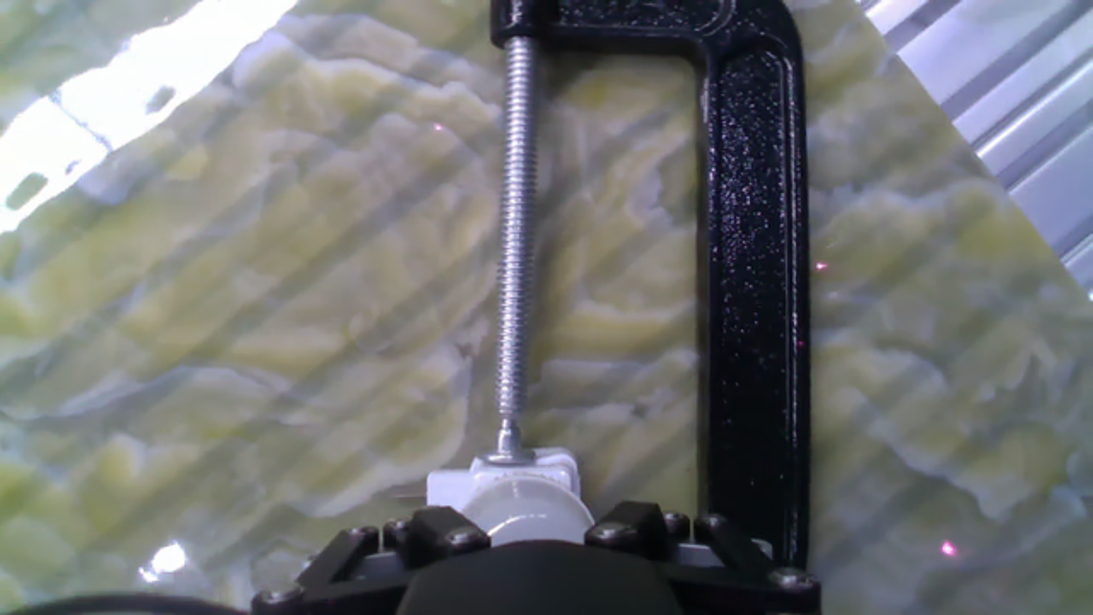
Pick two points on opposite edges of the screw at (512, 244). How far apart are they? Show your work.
Physical size ≈ 17.5 cm
Edges: (509, 462), (515, 38)
Size in pixels = √((515 - 509)² + (462 - 38)²) = 424 px
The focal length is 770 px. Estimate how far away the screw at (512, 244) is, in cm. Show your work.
Depth = focal length × physical size / size in pixels = 770 × 17.5 / 424 = 31.8 cm
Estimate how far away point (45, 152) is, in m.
0.343
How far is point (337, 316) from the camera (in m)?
0.341
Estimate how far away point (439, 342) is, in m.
0.341
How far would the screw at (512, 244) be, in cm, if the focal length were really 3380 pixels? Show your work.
Depth = focal length × physical size / size in pixels = 3380 × 17.5 / 424 = 139.5 cm
